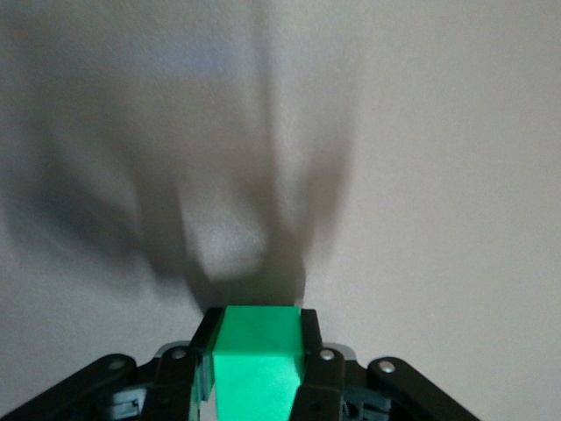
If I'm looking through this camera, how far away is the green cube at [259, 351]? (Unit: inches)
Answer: The green cube at [259, 351] sits about 4.9 in away.
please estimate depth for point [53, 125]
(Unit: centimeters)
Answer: 12.1 cm or so.
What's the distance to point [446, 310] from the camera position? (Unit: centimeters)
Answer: Approximately 18.5 cm.
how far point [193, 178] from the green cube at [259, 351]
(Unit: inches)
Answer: Close to 2.8 in.
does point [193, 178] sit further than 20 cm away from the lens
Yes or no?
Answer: no
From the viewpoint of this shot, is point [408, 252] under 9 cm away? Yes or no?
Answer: no
